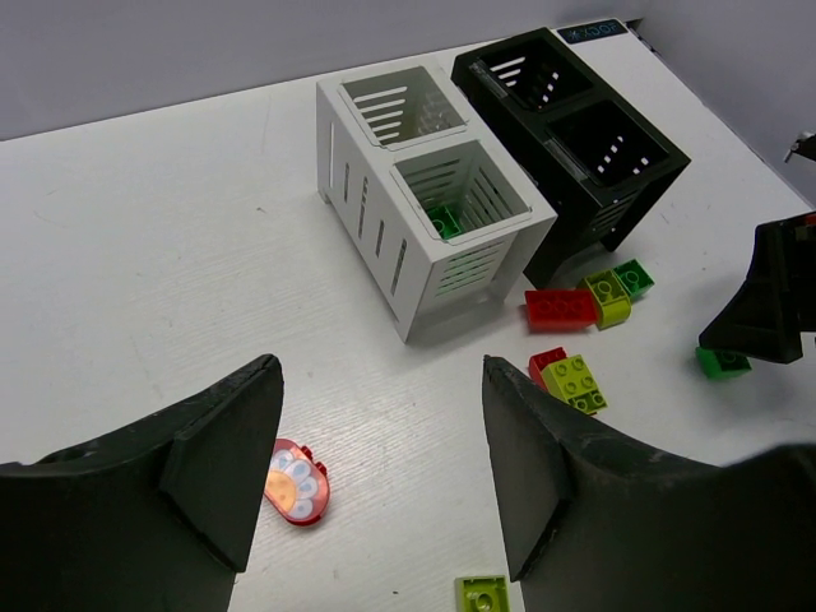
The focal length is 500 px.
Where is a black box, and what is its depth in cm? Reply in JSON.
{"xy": [602, 165], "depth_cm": 46.8}
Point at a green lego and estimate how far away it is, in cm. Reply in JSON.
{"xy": [613, 302], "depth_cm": 46.2}
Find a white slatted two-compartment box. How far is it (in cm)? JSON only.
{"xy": [443, 216], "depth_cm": 44.3}
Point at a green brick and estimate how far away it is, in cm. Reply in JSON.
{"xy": [721, 364], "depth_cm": 44.6}
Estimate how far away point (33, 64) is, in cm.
44.6
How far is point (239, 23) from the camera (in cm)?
49.6
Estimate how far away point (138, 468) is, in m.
0.068
